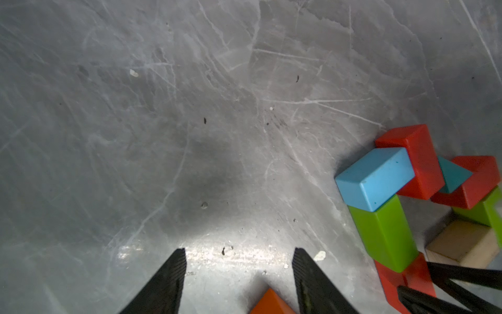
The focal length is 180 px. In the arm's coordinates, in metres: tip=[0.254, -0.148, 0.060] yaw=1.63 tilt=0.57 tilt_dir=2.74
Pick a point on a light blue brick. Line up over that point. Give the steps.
Light blue brick: pixel (372, 180)
Going straight down, the gripper lands at: (228, 225)
Offset right in the picture ≈ 0.115 m
Offset up in the picture ≈ 0.034 m
Picture right, in the arm's axes = (cos(yaw), sin(yaw)) = (cos(1.63), sin(1.63)) = (-0.059, 0.998)
Picture up, in the arm's axes = (-sin(yaw), cos(yaw)) = (-0.998, -0.059)
Move = offset right × picture right + offset up × picture up = 0.115 × (-0.059, 0.998) + 0.034 × (-0.998, -0.059) = (-0.041, 0.113) m
Goal = tip + move = (0.254, -0.148) + (-0.041, 0.113) = (0.213, -0.035) m
Distance to move = √((-0.041)² + 0.113²) = 0.120 m
Lined up already (within 0.02 m)? 0.120 ≥ 0.02, so no
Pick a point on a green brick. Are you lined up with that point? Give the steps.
Green brick: pixel (382, 226)
Going straight down, the gripper lands at: (228, 225)
Offset right in the picture ≈ 0.127 m
Offset up in the picture ≈ -0.003 m
Picture right, in the arm's axes = (cos(yaw), sin(yaw)) = (cos(1.63), sin(1.63)) = (-0.059, 0.998)
Picture up, in the arm's axes = (-sin(yaw), cos(yaw)) = (-0.998, -0.059)
Move = offset right × picture right + offset up × picture up = 0.127 × (-0.059, 0.998) + (-0.003) × (-0.998, -0.059) = (-0.004, 0.127) m
Goal = tip + move = (0.254, -0.148) + (-0.004, 0.127) = (0.250, -0.021) m
Distance to move = √((-0.004)² + 0.127²) = 0.127 m
Lined up (within 0.02 m)? 0.127 ≥ 0.02, so no
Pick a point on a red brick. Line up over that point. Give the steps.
Red brick: pixel (412, 138)
Going straight down, the gripper lands at: (228, 225)
Offset right in the picture ≈ 0.157 m
Offset up in the picture ≈ 0.069 m
Picture right, in the arm's axes = (cos(yaw), sin(yaw)) = (cos(1.63), sin(1.63)) = (-0.059, 0.998)
Picture up, in the arm's axes = (-sin(yaw), cos(yaw)) = (-0.998, -0.059)
Move = offset right × picture right + offset up × picture up = 0.157 × (-0.059, 0.998) + 0.069 × (-0.998, -0.059) = (-0.078, 0.153) m
Goal = tip + move = (0.254, -0.148) + (-0.078, 0.153) = (0.176, 0.005) m
Distance to move = √((-0.078)² + 0.153²) = 0.172 m
Lined up already (within 0.02 m)? 0.172 ≥ 0.02, so no
